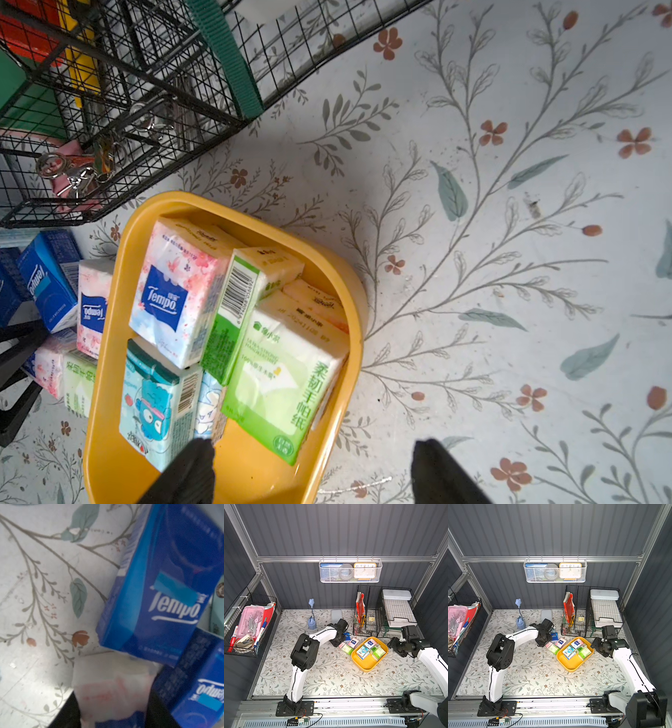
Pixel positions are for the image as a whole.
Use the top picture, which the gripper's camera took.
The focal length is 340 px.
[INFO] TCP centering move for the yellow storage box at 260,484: 1.8 inches to the left, 7.2 inches down
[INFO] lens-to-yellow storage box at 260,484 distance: 10.7 inches
